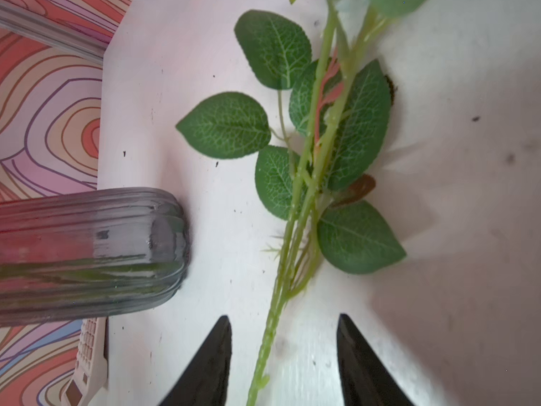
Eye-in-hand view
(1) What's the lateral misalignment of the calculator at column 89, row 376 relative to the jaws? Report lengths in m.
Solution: left: 0.281 m
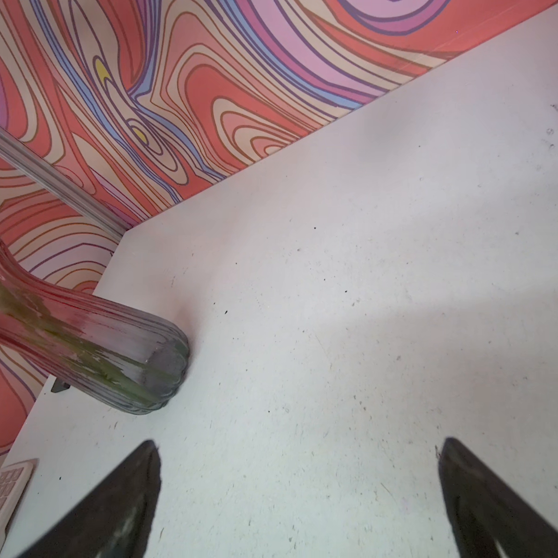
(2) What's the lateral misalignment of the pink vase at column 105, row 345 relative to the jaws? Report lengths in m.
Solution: left: 0.180 m
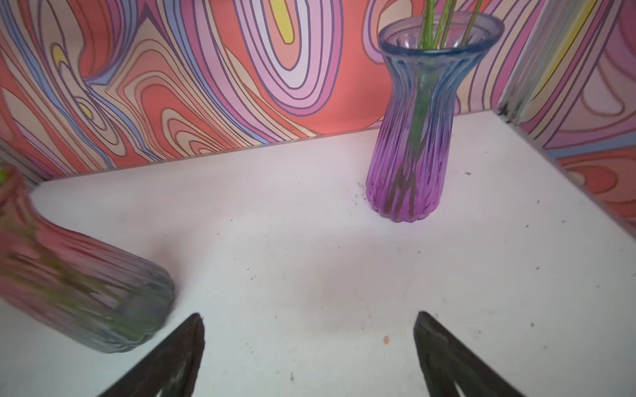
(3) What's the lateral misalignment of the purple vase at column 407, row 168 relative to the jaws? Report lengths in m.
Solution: right: 0.133 m
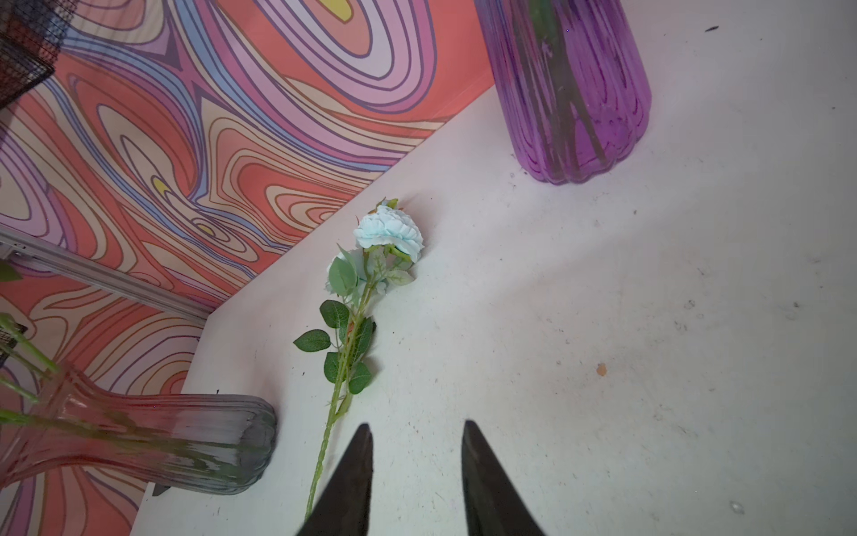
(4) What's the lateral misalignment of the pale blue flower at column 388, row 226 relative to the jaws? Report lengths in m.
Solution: left: 0.021 m
